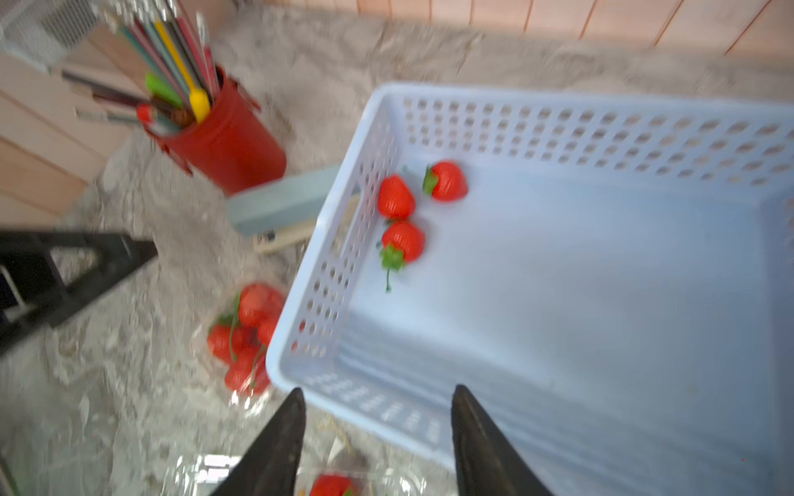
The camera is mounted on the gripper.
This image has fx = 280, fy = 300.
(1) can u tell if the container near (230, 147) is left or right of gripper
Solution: I'd say left.
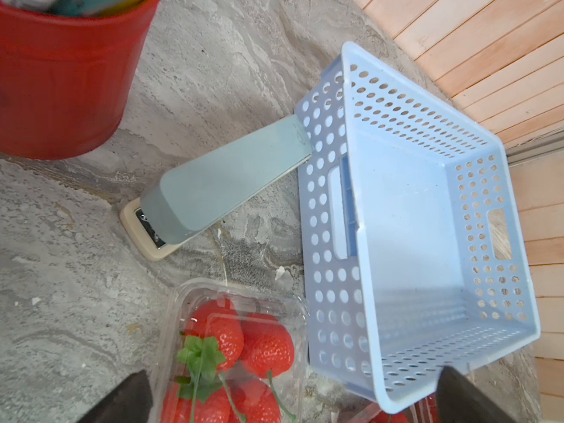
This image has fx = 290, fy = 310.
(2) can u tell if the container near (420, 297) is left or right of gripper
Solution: I'd say right.
